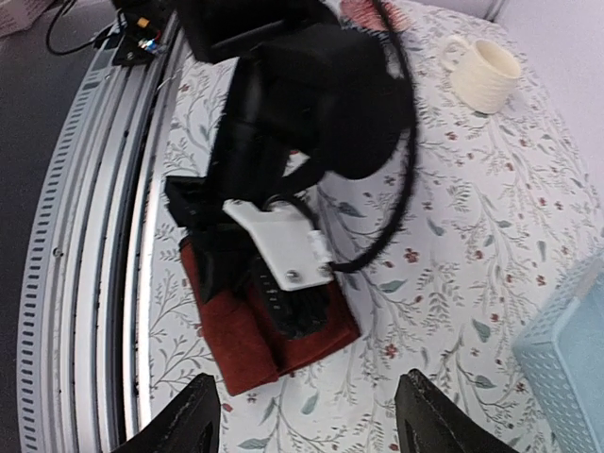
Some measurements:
Input: Checking: how far is the surface at (354, 360) from my camera right now?
Output: around 28.9 cm
Input: Any idea how far the surface at (469, 74) is from the surface at (139, 419)?
Output: around 61.1 cm
Input: The surface at (221, 181) closer than the surface at (139, 419)?
Output: yes
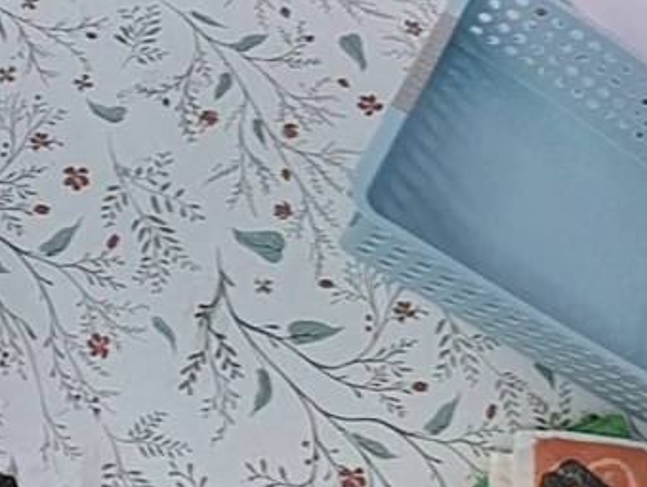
Input: Checking: how far is the surface at (602, 405) from my camera right now?
Output: around 40.6 cm
Input: Any idea how far the surface at (615, 279) is from the surface at (247, 245)?
Output: around 25.9 cm
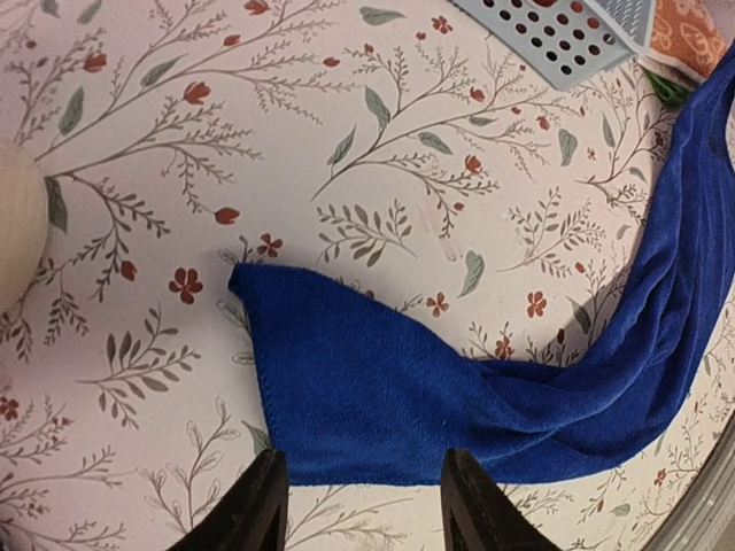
Input: Checking: how far is the surface at (635, 118) from my camera right now?
Output: around 28.2 cm
Input: Any idea how far the surface at (639, 285) is from the surface at (635, 118)?
Output: around 16.6 cm
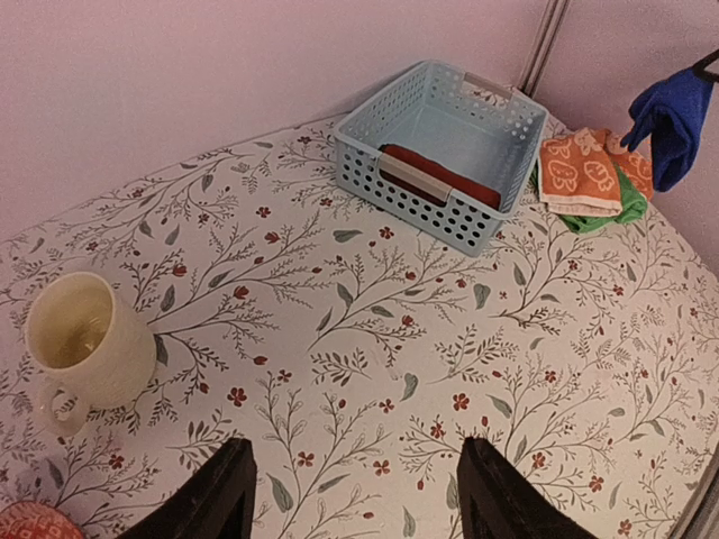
Input: Checking: how far is the surface at (294, 429) from my camera right now?
Output: around 29.5 cm
Input: Any idea how far the surface at (294, 429) is from the surface at (362, 182)?
Output: around 27.3 cm
